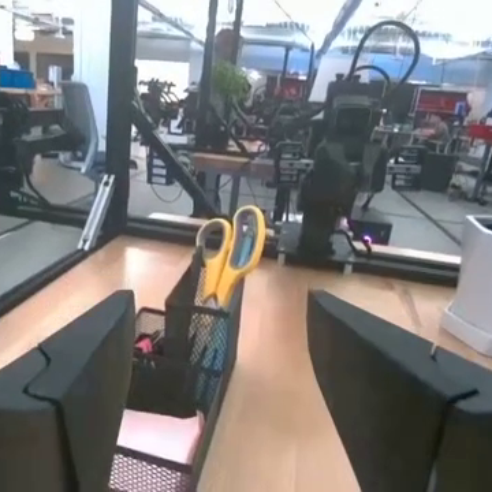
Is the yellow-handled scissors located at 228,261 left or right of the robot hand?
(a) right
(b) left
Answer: a
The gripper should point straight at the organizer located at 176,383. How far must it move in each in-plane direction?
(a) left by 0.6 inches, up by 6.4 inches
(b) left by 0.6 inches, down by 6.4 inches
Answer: b
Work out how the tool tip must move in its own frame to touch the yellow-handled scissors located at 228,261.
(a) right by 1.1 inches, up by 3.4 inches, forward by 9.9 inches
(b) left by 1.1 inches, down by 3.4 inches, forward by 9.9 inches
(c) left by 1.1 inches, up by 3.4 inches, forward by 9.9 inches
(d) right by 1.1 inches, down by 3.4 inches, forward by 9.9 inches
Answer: d
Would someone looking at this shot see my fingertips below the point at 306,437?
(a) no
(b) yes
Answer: a
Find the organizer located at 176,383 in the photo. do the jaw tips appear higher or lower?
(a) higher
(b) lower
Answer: a
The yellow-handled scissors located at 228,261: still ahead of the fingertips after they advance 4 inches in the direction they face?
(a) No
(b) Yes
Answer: b
